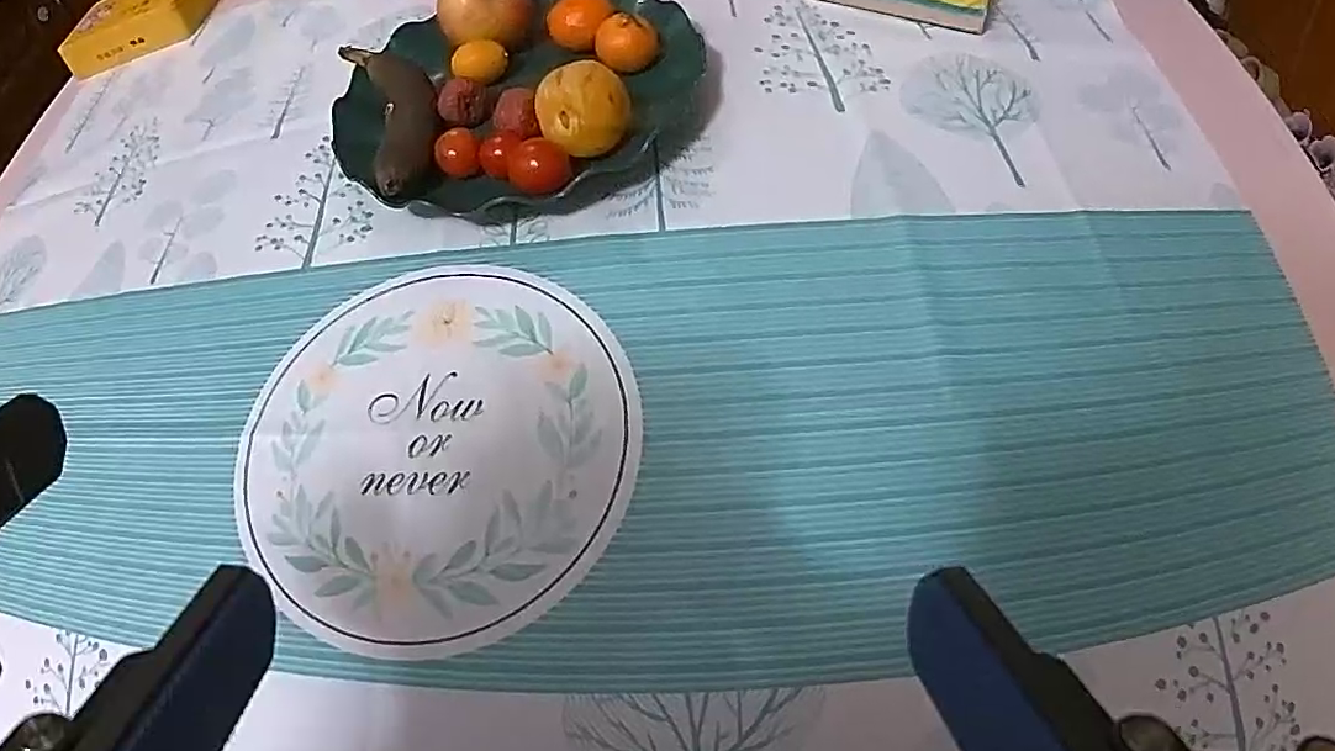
[request] Hey, can you tell me if the big yellow-orange round fruit @ (578,101) is narrower than 3 centimetres?
[reply] Nope
[request] what move in the camera's directions, left/right, up/down and forward/back, gets the dark green scalloped plate @ (666,90) to where the big yellow-orange round fruit @ (578,101) is?
[reply] Left 5.3 centimetres, down 2.4 centimetres, back 4.6 centimetres
